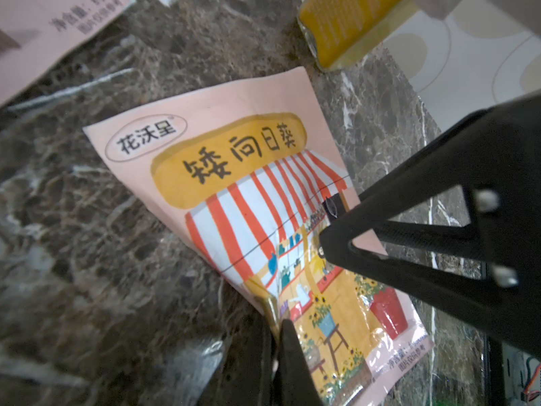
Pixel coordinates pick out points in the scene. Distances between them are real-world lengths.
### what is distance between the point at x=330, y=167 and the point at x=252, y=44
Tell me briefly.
Somewhere around 7.8 cm.

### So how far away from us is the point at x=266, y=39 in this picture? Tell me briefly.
13.3 cm from the camera.

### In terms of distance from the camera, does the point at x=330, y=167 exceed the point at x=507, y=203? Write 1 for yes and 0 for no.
1

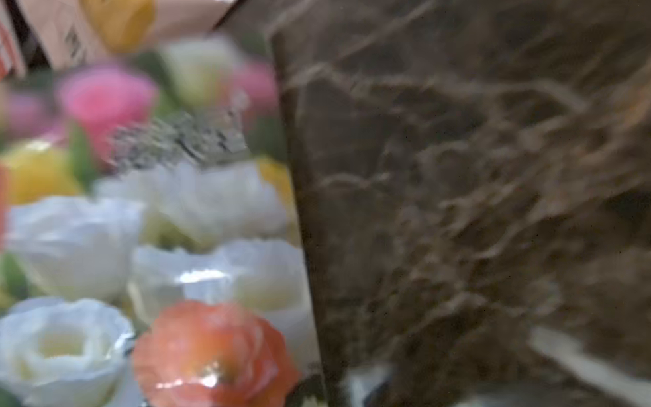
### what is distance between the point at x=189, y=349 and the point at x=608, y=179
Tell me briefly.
Somewhere around 7.9 cm.

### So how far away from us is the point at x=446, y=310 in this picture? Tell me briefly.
8.2 cm from the camera.

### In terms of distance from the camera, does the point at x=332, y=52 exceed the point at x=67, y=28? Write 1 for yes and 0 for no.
0

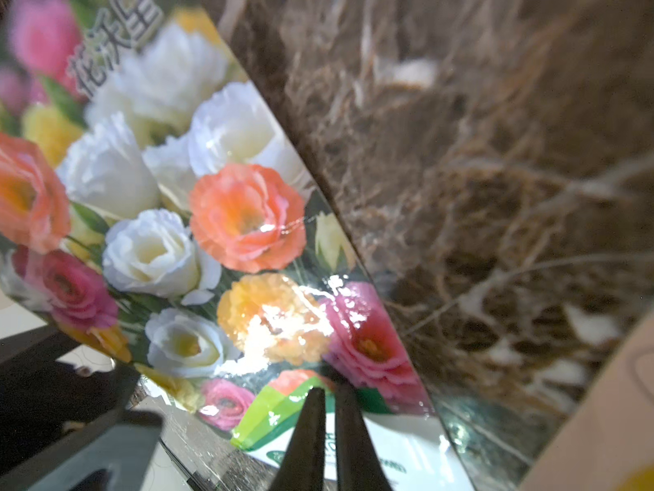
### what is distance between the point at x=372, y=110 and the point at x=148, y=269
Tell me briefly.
Somewhere around 7.8 cm.

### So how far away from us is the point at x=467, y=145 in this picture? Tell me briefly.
4.4 cm from the camera.

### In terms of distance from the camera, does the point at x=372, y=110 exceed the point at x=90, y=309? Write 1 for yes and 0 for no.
0

